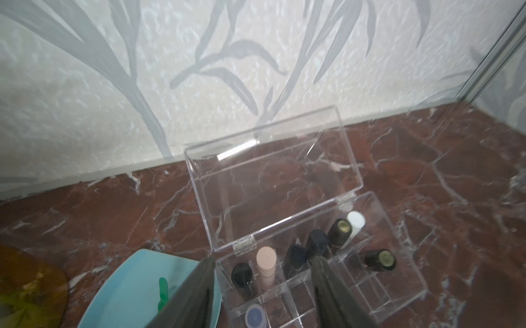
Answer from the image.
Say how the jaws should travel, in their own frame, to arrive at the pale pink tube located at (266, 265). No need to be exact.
4 millimeters right, 63 millimeters down, 46 millimeters forward
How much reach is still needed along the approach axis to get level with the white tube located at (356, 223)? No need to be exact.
about 96 millimeters
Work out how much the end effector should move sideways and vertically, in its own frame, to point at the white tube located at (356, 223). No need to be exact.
107 millimeters right, 65 millimeters down
